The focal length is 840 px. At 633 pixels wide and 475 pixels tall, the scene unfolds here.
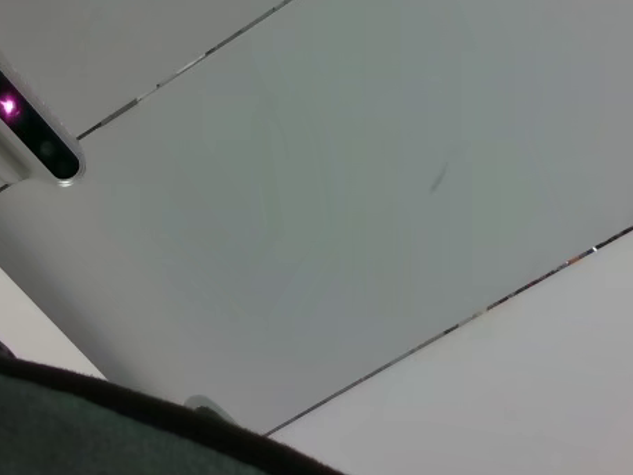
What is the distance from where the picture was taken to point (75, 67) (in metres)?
0.872

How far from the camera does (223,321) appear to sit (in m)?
1.012

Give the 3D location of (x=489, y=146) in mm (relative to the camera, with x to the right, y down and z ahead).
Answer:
(189, -100, 909)

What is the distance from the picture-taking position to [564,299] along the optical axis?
94.6 cm

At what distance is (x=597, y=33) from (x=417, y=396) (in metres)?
0.452

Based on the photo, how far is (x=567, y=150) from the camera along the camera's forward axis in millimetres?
909

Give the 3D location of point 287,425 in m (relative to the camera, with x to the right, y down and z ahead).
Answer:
(-0.036, 0.237, 1.069)

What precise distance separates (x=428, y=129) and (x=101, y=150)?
0.353 m

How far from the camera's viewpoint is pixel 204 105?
890 millimetres

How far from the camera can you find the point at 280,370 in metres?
1.041

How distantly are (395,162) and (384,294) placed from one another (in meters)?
0.166

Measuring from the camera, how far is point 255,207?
94.4cm

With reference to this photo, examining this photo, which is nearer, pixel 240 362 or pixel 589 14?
pixel 589 14

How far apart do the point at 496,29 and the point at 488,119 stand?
97mm

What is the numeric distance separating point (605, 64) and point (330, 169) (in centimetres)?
31.2

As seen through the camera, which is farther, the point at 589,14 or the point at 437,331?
the point at 437,331

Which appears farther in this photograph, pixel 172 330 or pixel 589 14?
pixel 172 330

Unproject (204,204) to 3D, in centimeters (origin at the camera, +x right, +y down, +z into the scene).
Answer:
(-12.5, -3.7, 94.3)

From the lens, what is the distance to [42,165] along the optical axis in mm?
462

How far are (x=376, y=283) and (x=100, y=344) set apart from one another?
339 mm

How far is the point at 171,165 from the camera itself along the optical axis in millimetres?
922
